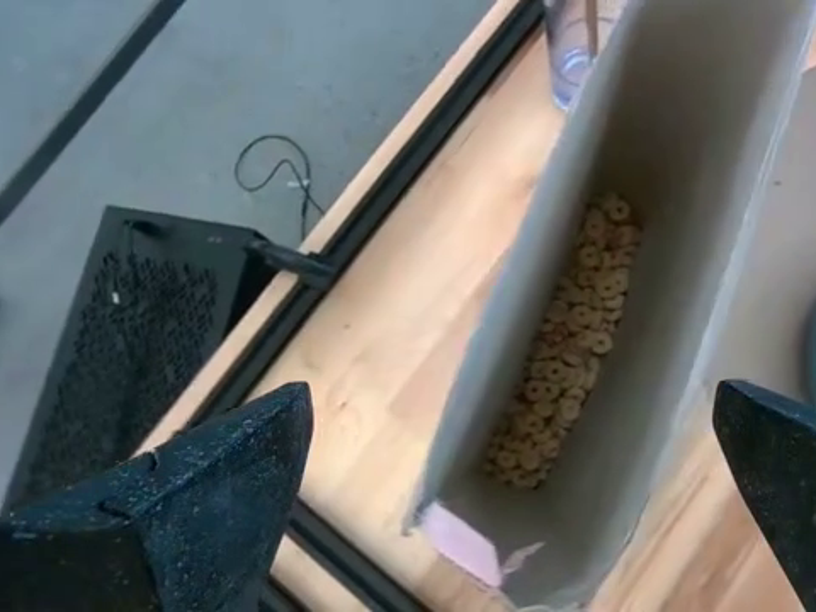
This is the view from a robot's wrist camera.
* **the box @ (629, 255) lateral offset (inches; positive means left):** -3.9
* **fingertips to the box @ (629, 255) along approach axis (inches):** 10.4
